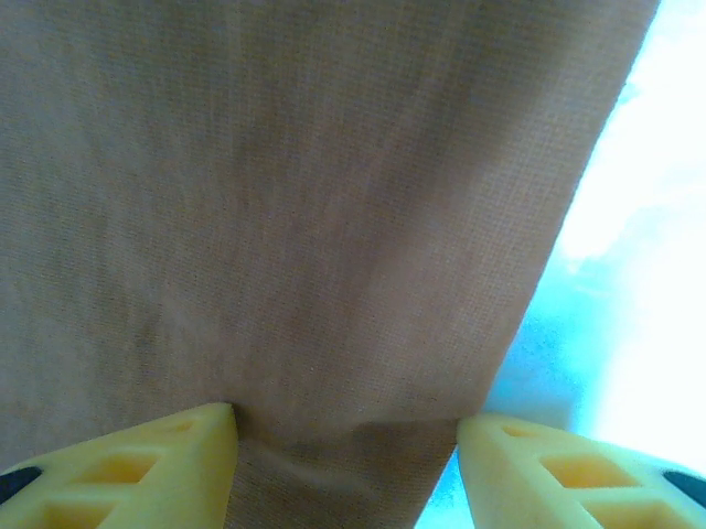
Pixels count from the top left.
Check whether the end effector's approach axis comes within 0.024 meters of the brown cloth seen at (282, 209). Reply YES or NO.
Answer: NO
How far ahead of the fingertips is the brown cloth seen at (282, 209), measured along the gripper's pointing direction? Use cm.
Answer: 1.0 centimeters
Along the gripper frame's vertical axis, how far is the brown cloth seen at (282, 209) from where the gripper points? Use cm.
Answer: up by 4.6 centimeters
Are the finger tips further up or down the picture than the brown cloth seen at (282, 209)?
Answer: down
